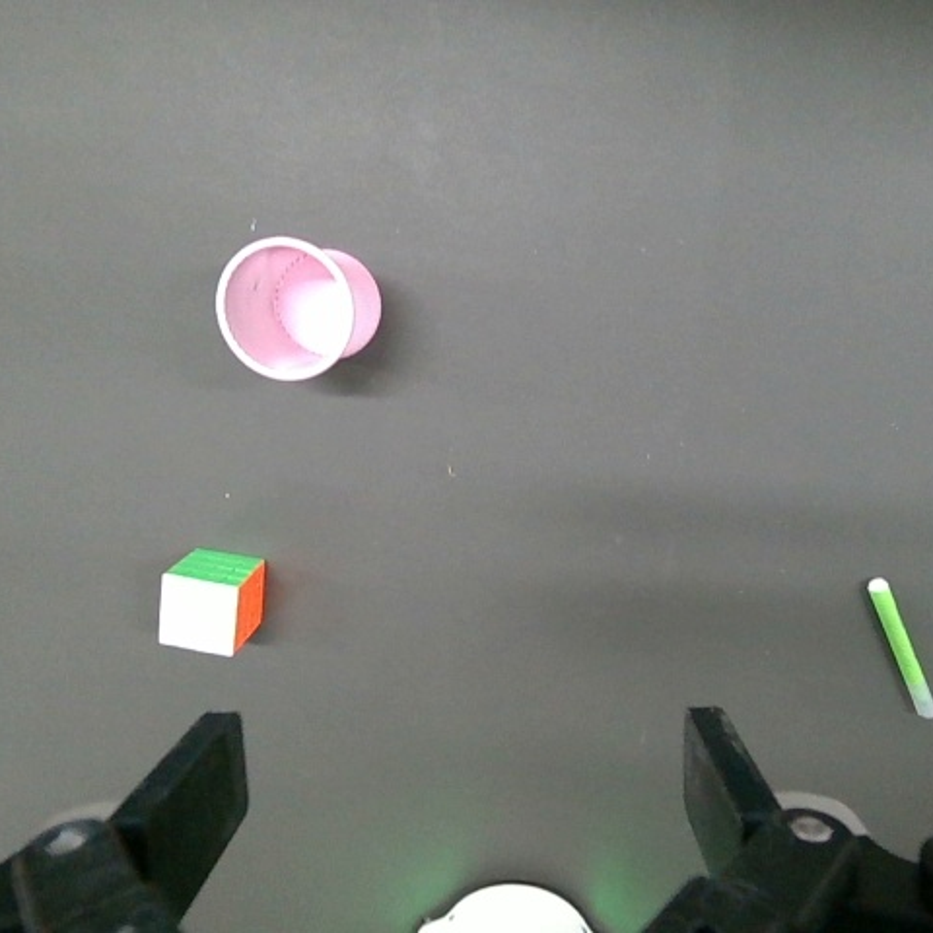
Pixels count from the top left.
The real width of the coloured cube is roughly 7.9 cm.
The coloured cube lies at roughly 57.9 cm from the camera.
